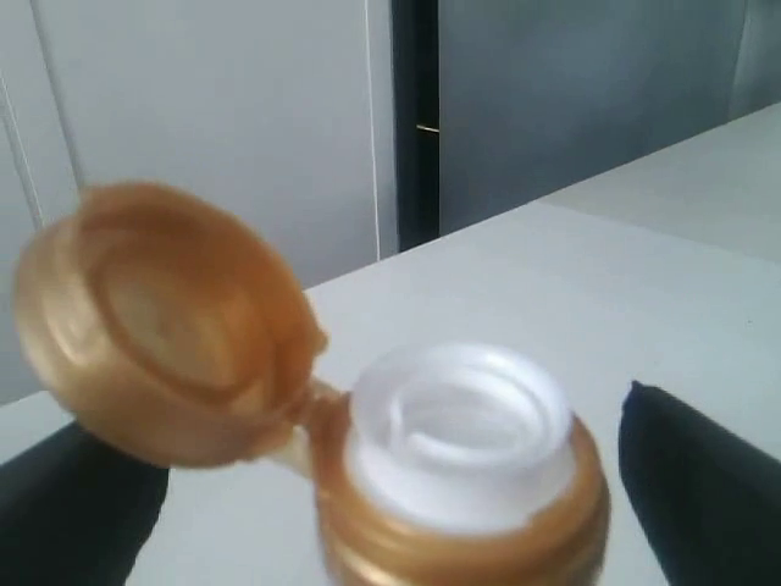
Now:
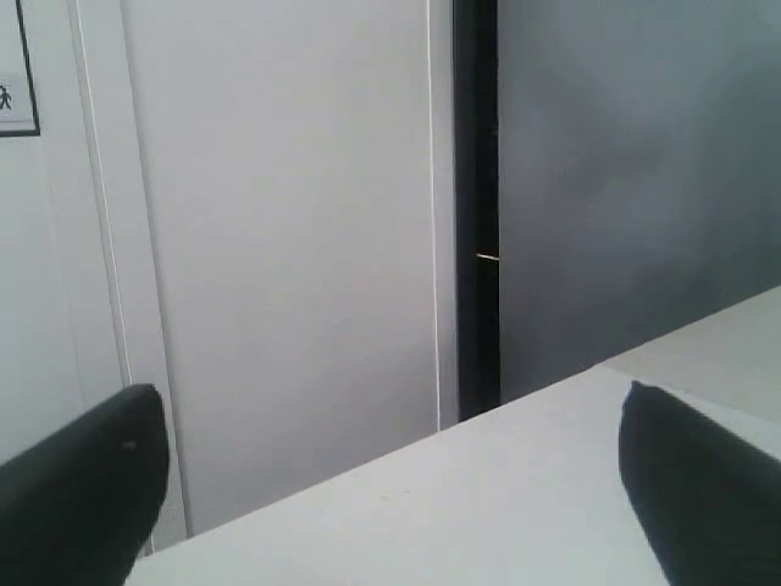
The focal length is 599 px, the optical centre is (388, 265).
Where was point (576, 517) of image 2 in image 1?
[504, 328]
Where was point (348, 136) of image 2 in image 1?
out of view
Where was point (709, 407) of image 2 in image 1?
[636, 233]
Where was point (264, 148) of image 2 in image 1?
out of view
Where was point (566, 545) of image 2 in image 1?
[494, 351]
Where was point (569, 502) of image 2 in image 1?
[498, 317]
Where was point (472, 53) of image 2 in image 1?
out of view
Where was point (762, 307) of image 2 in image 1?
[693, 148]
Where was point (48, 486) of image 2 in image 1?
on the gripper
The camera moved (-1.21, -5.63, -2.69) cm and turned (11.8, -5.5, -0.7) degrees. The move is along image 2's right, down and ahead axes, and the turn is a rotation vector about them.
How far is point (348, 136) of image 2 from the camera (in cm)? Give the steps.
Match in image 1: out of view, so can't triangulate
Estimated depth ≈ 107.3 cm
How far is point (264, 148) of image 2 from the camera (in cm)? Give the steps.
Match in image 1: out of view, so can't triangulate
Estimated depth ≈ 98.4 cm
